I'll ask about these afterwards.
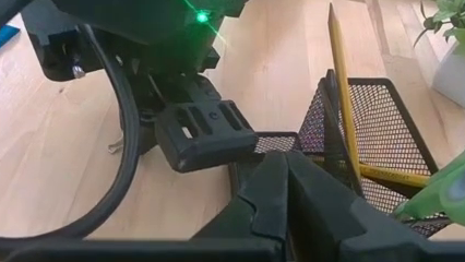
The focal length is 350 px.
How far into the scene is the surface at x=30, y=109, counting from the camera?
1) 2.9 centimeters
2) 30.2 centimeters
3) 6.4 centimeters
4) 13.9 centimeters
2
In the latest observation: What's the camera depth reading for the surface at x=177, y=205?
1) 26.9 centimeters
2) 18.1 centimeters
1
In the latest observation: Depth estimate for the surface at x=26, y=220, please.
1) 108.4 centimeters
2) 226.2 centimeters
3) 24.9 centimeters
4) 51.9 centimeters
3
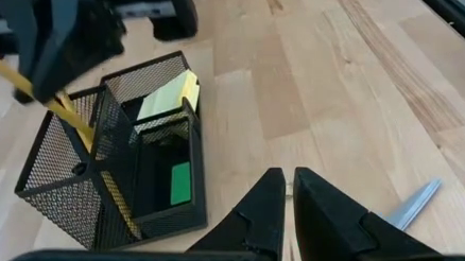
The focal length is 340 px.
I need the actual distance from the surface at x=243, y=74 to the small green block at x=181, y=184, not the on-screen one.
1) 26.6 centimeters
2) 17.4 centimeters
2
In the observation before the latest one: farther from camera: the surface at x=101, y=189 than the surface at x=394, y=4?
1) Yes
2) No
2
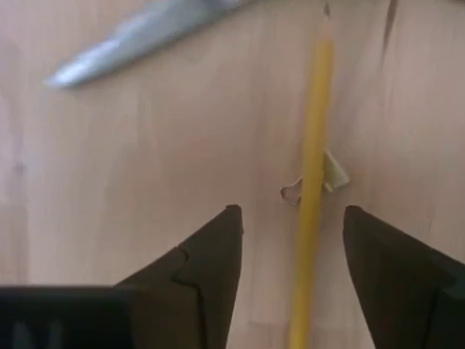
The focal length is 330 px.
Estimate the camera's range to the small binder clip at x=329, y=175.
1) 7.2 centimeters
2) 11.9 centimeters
2
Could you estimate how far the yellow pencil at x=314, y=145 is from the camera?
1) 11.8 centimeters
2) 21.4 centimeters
1
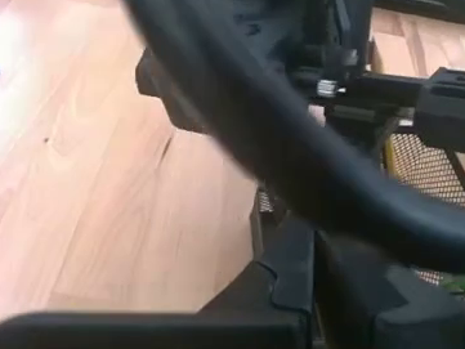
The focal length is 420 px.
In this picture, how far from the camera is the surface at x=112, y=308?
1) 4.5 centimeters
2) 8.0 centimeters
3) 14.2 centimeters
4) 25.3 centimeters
4
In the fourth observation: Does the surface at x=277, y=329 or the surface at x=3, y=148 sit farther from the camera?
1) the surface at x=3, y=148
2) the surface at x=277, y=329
1
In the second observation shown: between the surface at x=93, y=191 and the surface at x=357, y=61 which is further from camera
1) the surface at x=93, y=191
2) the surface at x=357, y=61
2
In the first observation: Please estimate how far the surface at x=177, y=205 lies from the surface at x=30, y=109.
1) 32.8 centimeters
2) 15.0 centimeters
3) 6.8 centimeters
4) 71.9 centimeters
2
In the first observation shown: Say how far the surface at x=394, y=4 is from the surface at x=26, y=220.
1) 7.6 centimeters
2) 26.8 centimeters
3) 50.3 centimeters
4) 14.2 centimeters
3
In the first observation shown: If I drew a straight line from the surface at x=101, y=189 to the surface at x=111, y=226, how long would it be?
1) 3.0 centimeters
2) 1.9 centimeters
1
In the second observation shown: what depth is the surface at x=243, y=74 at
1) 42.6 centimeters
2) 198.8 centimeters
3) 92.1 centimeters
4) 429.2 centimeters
1
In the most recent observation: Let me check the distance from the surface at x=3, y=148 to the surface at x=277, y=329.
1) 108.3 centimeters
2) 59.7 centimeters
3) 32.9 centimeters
3
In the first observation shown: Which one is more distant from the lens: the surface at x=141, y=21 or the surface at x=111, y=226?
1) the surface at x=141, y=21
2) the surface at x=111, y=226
2
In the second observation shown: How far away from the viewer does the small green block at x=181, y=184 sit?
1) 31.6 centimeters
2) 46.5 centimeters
1
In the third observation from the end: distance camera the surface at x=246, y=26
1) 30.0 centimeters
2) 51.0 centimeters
2
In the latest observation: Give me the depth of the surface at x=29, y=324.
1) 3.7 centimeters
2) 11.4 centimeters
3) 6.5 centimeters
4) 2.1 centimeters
1
